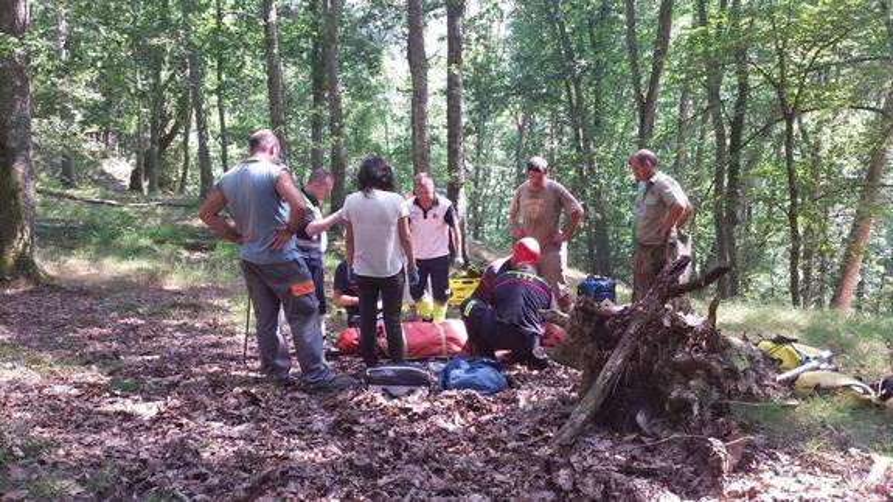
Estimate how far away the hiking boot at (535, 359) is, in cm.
643.8
